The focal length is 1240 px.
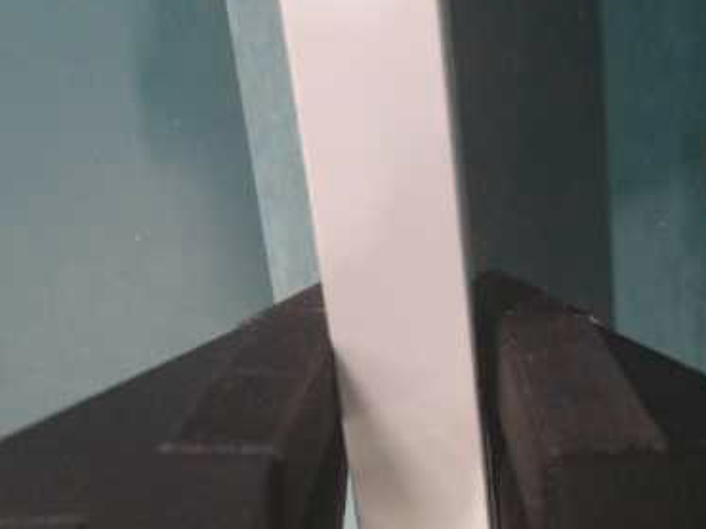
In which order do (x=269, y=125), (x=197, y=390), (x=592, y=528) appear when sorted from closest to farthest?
(x=592, y=528)
(x=197, y=390)
(x=269, y=125)

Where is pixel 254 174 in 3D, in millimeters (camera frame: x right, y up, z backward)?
(-14, 13, -175)

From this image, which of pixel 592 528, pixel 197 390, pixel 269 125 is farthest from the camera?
pixel 269 125

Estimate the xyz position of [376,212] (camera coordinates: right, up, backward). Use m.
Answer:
(0.002, 0.005, -0.112)

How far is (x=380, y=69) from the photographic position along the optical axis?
10.7 centimetres

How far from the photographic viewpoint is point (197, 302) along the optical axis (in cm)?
18.5

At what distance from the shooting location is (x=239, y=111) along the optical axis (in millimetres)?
171

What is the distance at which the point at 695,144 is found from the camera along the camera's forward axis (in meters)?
0.17

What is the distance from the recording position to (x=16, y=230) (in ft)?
0.60

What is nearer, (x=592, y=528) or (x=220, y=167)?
(x=592, y=528)

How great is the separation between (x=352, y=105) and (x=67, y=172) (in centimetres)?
8.0

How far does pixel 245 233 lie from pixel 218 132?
16mm

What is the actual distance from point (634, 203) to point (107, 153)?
0.244 ft

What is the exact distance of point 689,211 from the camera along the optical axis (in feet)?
0.56

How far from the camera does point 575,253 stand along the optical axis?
6.92 inches

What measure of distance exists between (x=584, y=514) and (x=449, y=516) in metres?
0.04

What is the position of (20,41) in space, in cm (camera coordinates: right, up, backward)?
(-4.5, 3.0, -17.0)

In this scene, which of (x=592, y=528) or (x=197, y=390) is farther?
(x=197, y=390)

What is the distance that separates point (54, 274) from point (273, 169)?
0.04 m

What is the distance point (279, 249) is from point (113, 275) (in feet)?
0.08

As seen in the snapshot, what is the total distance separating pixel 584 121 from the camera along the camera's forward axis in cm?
16.7

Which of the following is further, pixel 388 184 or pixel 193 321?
pixel 193 321

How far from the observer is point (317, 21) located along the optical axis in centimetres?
10.6
